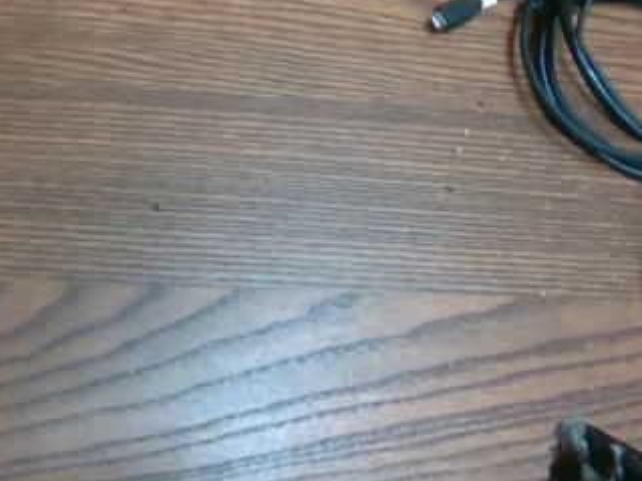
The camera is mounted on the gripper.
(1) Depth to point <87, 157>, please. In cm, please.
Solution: Its depth is about 26.4 cm.
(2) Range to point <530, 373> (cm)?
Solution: Approximately 27.7 cm.
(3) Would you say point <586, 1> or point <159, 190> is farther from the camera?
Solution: My answer is point <586, 1>.
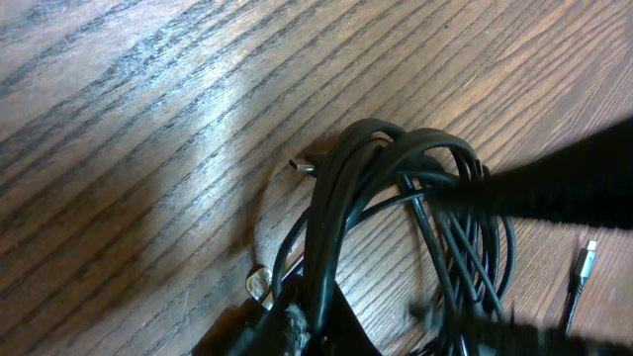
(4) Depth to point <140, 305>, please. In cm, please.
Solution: Its depth is about 9.8 cm.
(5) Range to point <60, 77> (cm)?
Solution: Approximately 8.4 cm.
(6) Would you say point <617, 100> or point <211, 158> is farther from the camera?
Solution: My answer is point <617, 100>.
